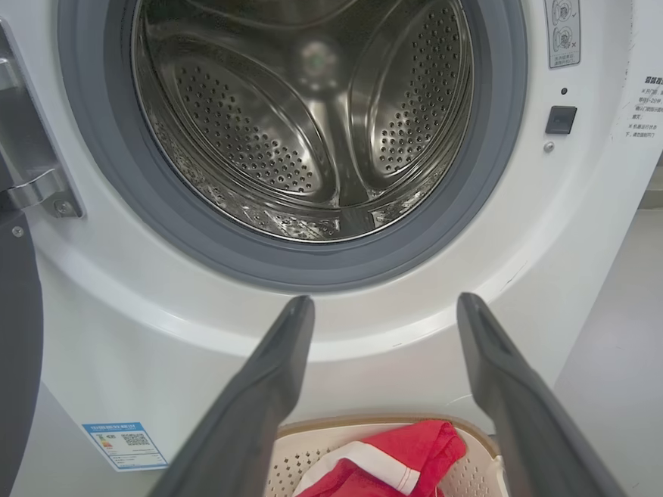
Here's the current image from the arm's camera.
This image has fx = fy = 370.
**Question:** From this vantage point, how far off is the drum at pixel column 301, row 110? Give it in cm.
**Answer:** 59.2 centimeters from the camera.

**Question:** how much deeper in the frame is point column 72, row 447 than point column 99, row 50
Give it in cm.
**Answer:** It's 31.7 centimeters deeper.

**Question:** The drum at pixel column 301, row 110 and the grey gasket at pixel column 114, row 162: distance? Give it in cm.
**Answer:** ~35.8 centimeters

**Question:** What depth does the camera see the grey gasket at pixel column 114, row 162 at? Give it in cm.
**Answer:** Around 29.1 centimeters.

